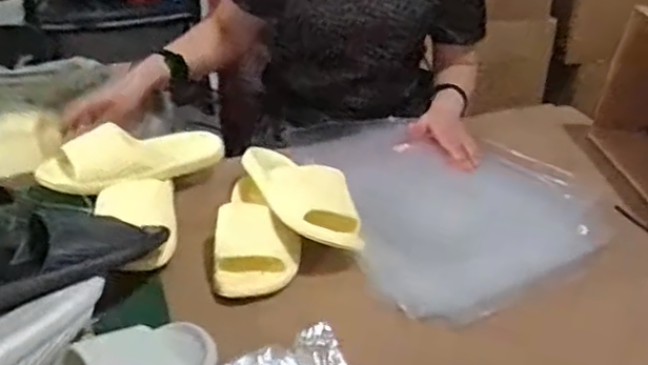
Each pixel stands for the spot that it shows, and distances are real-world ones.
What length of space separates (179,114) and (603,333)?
830mm

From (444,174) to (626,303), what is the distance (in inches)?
14.48

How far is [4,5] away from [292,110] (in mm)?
1208

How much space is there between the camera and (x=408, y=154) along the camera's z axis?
1.05 m

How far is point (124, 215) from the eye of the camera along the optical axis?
2.900 feet

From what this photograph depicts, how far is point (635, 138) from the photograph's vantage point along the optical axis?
0.99 m

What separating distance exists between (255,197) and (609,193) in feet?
1.71

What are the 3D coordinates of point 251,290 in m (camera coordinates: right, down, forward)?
(-0.083, 0.130, 0.801)

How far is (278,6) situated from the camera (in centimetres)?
117.7

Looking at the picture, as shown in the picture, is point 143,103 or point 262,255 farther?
point 143,103

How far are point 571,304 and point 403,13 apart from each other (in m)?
0.59

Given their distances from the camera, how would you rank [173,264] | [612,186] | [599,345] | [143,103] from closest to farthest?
[599,345] < [173,264] < [612,186] < [143,103]

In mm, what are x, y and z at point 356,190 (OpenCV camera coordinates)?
(55, 14, 1080)

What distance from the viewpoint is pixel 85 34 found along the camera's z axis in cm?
210.6

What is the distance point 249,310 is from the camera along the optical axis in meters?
0.79

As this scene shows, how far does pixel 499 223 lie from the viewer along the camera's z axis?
943mm

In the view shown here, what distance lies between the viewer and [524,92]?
1.92 metres

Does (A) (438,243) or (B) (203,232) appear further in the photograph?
(A) (438,243)

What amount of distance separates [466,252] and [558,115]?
0.37m

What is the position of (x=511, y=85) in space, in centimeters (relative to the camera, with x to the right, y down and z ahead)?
(55.7, -28.7, 190.6)

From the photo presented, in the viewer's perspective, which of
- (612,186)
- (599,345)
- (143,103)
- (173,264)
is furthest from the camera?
(143,103)

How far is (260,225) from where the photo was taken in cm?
83.9
